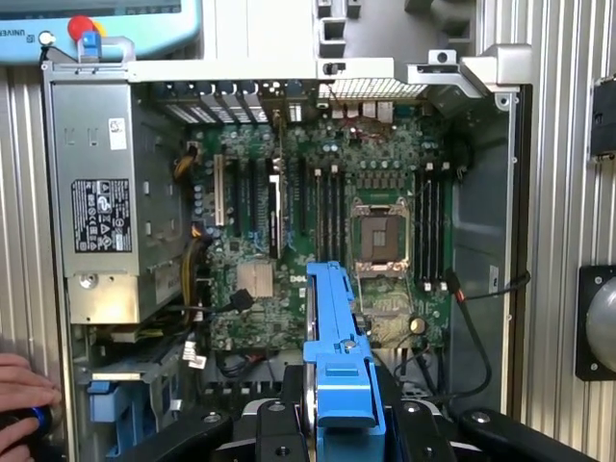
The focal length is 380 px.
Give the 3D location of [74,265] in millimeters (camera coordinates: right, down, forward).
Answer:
(-206, 26, 333)

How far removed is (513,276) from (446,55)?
0.204 m

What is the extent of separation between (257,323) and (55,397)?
0.957 ft

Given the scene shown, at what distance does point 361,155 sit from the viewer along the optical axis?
1.551 feet

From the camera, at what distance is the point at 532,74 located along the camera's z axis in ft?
1.042

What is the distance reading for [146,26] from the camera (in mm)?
433

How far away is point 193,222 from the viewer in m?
0.455

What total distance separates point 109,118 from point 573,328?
0.614m

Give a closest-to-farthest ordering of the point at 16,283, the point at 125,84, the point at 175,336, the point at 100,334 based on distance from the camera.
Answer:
the point at 125,84 < the point at 100,334 < the point at 175,336 < the point at 16,283

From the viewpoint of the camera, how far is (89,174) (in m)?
0.325

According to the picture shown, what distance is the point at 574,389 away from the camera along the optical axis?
0.523 meters

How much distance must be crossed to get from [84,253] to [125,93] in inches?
5.65

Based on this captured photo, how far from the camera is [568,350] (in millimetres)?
518

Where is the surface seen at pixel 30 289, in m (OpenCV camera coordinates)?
(-0.378, 0.073, 0.511)

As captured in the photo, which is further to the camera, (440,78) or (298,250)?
(298,250)

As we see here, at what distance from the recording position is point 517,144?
32.3 centimetres

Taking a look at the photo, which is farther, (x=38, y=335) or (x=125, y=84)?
(x=38, y=335)

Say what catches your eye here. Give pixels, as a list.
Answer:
- pendant (95, 24)
